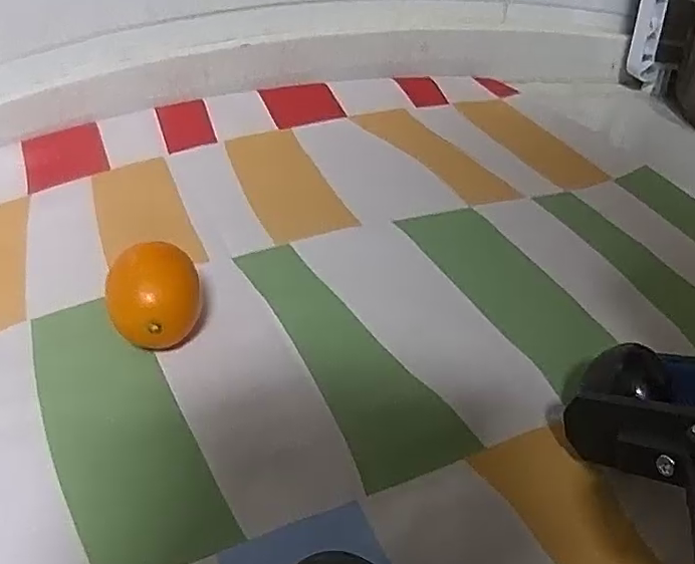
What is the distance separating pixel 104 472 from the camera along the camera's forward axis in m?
0.15

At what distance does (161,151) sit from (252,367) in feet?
0.56

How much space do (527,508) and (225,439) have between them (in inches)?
3.26

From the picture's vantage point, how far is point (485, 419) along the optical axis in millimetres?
170

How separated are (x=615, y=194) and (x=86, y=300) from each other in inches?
9.69

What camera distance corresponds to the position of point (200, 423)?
0.17 metres

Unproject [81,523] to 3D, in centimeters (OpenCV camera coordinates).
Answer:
(-6.8, 5.8, 13.7)

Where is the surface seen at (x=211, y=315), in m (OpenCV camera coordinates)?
(-0.045, 0.010, 0.204)

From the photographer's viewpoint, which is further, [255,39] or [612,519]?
[255,39]

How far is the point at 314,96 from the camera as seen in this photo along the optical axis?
0.35 meters

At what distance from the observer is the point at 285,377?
181 millimetres

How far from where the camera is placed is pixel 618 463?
13.3 centimetres

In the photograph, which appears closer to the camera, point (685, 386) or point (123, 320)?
point (685, 386)

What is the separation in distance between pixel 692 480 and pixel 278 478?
0.326ft

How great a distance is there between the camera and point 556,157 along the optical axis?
31.9 cm

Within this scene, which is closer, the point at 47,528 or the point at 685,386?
the point at 47,528

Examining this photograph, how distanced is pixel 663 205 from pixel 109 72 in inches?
11.43

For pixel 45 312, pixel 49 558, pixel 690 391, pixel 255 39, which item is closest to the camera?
pixel 49 558

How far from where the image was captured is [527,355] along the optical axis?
193mm

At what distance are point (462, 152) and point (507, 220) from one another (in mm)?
69

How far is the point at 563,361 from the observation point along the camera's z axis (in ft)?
0.63

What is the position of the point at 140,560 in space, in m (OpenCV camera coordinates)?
(-0.050, 0.064, 0.130)

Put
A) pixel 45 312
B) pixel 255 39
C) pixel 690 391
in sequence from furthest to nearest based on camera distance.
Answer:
pixel 255 39 → pixel 45 312 → pixel 690 391
